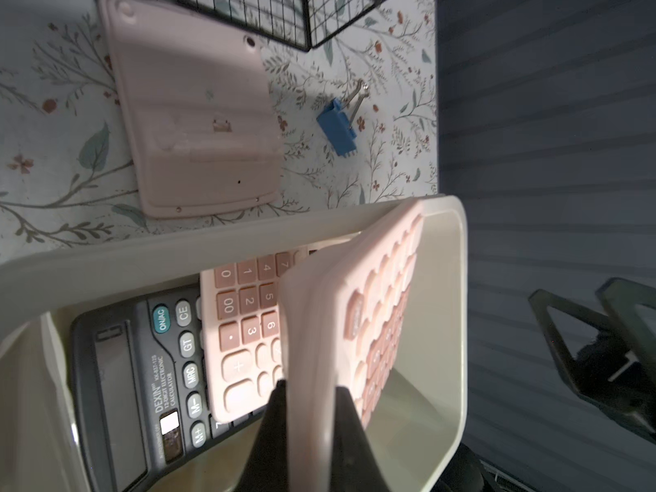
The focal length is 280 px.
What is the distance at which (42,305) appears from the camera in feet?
0.207

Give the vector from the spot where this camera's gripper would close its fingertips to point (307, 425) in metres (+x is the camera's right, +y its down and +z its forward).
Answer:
(0.003, -0.009, -0.027)

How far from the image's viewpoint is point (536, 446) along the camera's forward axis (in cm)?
55.3

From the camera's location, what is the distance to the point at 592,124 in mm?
428

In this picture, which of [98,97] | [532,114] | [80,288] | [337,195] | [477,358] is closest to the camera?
[80,288]

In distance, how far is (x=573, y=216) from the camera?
0.459 meters

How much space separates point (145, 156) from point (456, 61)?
568 millimetres

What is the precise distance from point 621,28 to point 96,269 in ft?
2.022

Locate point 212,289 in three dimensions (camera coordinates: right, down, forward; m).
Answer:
(-0.078, 0.027, 0.178)

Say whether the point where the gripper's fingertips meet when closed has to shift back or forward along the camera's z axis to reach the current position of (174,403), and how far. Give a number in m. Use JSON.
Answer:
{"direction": "forward", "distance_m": 0.083}

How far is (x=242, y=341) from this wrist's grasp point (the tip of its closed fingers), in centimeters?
11.6

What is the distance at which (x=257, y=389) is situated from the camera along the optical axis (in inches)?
8.07

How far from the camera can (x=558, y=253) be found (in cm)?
47.9

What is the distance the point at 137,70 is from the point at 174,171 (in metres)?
0.064

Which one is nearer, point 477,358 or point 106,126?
point 106,126

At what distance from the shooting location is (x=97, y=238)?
0.177 metres

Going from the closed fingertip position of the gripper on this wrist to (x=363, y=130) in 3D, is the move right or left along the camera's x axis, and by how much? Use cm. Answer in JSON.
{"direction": "right", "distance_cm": 5.2}

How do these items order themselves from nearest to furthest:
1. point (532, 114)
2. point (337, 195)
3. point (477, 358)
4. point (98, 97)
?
point (98, 97)
point (337, 195)
point (532, 114)
point (477, 358)

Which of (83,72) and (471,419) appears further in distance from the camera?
(471,419)

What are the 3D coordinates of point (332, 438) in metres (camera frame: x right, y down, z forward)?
(0.001, 0.044, 0.067)

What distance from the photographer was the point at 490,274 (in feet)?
1.812

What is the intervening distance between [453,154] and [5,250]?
0.620 metres

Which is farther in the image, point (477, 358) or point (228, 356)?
point (477, 358)

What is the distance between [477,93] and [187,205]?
0.535m

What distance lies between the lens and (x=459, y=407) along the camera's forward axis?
0.256 m

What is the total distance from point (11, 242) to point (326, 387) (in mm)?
204

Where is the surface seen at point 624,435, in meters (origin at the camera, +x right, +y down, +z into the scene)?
(0.452, 0.272, 0.463)
